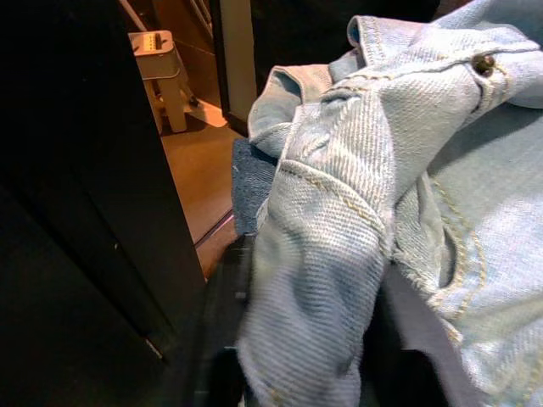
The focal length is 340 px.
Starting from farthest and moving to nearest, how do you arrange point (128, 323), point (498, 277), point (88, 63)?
point (128, 323) > point (88, 63) > point (498, 277)

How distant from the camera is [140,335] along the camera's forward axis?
1.574ft

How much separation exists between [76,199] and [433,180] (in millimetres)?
294

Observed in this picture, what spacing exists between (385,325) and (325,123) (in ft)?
0.159

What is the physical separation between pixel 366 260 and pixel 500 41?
3.33 inches

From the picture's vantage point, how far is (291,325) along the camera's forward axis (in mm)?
62

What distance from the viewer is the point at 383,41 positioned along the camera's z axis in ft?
0.431

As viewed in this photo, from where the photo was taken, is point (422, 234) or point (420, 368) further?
point (422, 234)

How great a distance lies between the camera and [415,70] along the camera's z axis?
0.089 meters

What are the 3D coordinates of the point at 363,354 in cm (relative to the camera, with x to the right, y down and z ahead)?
(1.9, 3.3, 7.2)

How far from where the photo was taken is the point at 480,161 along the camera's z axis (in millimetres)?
121

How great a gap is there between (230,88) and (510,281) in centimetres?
96.1

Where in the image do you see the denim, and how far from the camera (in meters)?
(339, 220), 0.068 meters

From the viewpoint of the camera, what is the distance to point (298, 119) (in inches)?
4.29

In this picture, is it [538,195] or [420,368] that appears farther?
[538,195]

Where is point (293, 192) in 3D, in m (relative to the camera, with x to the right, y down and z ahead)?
(0.005, -0.002, 0.077)

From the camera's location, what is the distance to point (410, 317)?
0.214ft

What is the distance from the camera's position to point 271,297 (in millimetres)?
67
